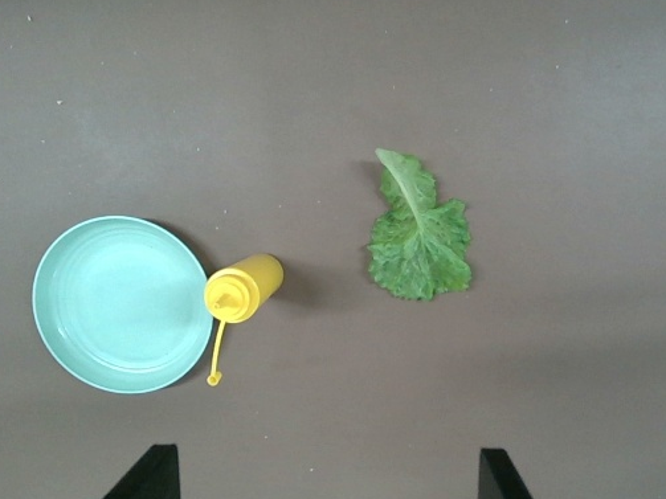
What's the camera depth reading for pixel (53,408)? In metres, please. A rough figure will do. Approximately 0.62 m.
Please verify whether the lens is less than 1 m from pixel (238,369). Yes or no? Yes.
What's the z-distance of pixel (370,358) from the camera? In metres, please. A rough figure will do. Approximately 0.58 m.
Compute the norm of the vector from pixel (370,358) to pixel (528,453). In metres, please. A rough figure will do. Approximately 0.22 m.
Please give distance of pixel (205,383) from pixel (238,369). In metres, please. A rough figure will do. Approximately 0.04 m.
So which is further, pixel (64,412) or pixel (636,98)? Pixel (64,412).
